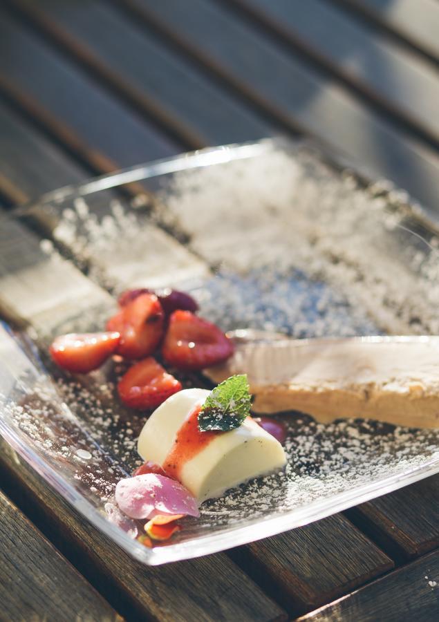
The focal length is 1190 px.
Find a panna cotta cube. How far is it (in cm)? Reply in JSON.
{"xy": [207, 448], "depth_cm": 52.8}
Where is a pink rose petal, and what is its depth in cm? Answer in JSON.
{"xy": [154, 497], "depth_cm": 50.4}
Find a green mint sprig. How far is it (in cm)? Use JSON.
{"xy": [226, 405], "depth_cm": 53.2}
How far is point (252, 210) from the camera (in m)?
0.696
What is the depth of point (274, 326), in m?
0.631
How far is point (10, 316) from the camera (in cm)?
61.5
